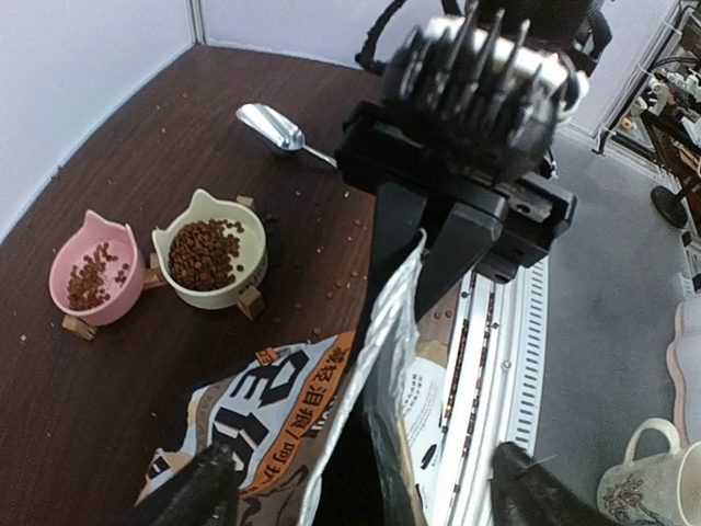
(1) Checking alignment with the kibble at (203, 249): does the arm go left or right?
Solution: left
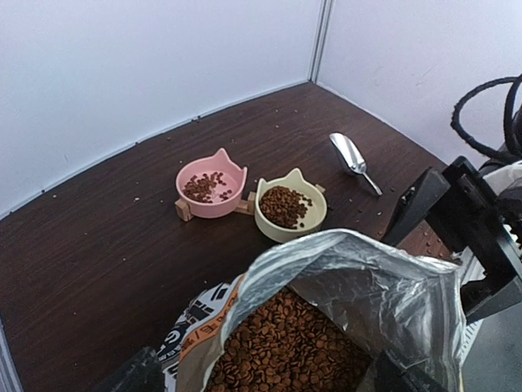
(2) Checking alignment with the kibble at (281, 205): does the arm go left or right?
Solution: right
